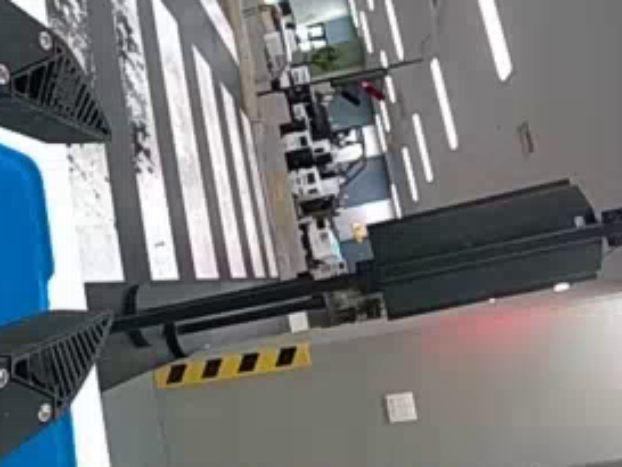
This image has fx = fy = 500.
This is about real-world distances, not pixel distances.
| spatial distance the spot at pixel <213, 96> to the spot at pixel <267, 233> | 2.24 metres. |
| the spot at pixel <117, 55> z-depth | 2.79 metres. |
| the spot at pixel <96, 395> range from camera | 0.63 metres. |
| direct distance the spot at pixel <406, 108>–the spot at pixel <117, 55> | 5.17 metres. |
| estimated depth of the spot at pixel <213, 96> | 5.01 metres. |
